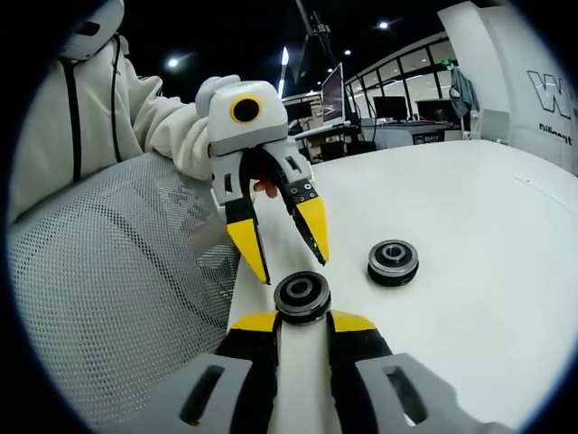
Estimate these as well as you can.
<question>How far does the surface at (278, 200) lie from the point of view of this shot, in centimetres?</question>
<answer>about 37.7 cm</answer>
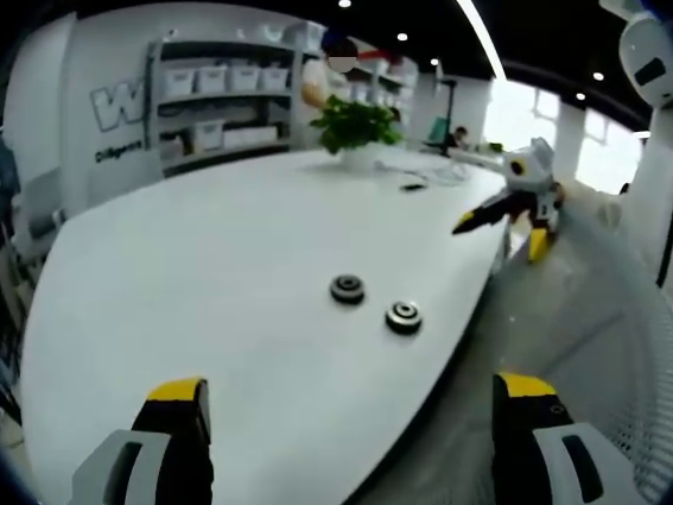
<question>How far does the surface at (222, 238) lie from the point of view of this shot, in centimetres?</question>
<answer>about 44.6 cm</answer>
